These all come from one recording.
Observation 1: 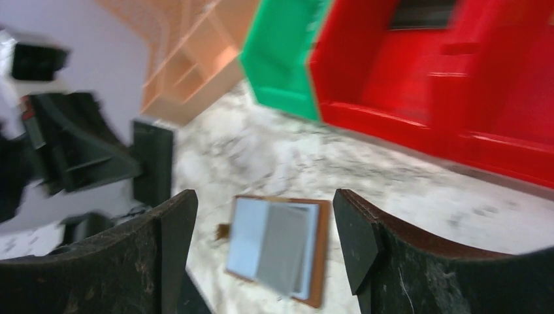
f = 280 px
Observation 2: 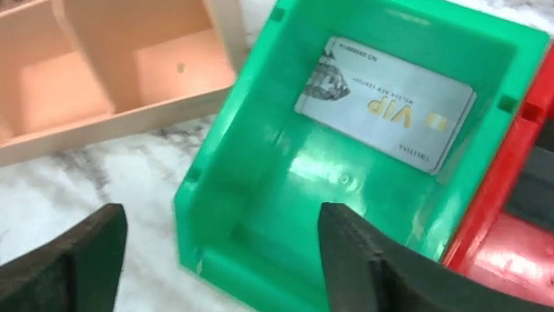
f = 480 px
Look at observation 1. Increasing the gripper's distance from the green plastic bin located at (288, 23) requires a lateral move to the left.
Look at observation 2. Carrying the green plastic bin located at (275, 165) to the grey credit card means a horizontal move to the right in the frame.
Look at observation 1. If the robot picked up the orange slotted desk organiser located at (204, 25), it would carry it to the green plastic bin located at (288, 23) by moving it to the right in the frame.
